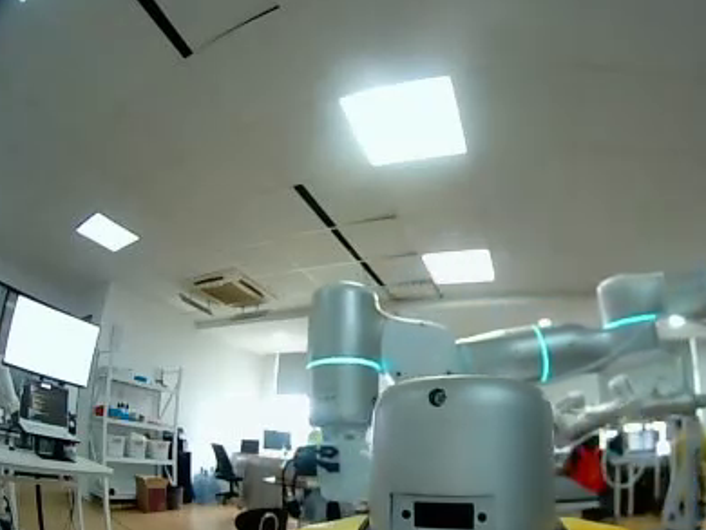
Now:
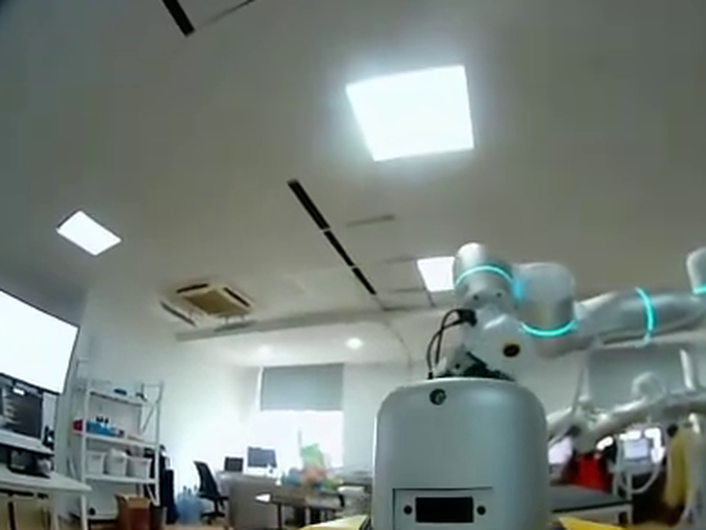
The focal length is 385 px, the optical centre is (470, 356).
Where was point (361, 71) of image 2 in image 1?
[353, 82]
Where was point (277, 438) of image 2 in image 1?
[293, 421]
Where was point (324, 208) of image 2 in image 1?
[330, 209]
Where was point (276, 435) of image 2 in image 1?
[291, 418]
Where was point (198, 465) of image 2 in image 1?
[215, 447]
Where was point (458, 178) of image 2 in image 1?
[455, 179]
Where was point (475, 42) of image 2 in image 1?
[463, 50]
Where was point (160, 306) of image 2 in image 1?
[178, 297]
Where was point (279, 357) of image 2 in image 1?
[294, 344]
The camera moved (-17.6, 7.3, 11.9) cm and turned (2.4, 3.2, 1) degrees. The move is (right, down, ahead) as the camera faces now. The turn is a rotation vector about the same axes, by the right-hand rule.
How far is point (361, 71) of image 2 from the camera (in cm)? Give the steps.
Match in image 1: (353, 82)
Lens distortion: too large to triangulate
Depth ≈ 141.2 cm
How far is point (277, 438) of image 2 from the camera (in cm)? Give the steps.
Match in image 1: (293, 421)
Lens distortion: too large to triangulate
Depth ≈ 484.4 cm
